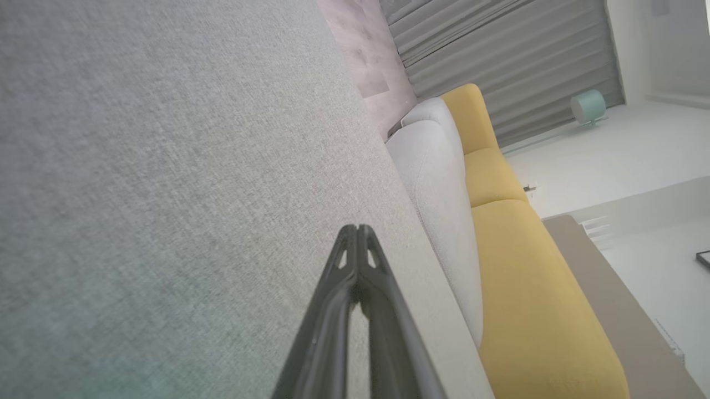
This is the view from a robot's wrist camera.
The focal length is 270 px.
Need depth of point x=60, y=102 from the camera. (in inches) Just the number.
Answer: 3.7
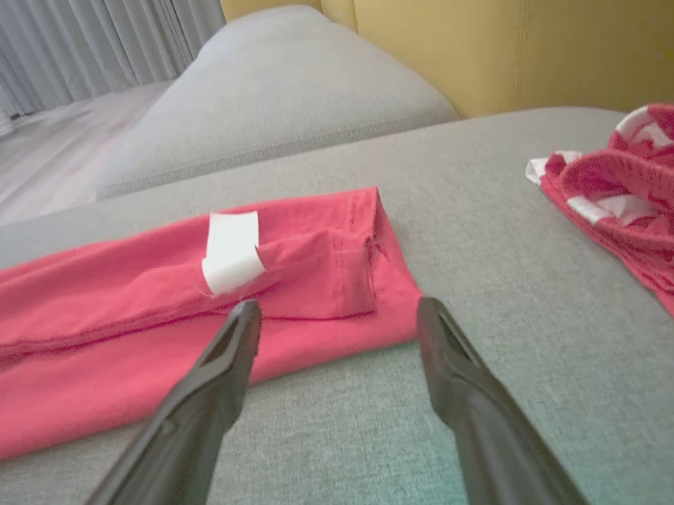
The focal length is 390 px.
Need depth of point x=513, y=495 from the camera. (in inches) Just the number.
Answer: 2.3
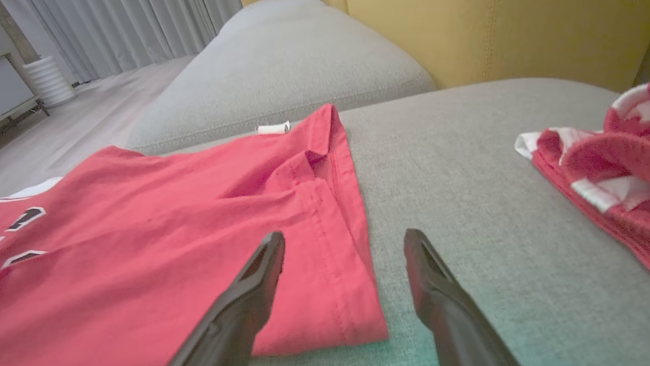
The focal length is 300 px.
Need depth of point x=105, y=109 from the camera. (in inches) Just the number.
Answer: 84.9
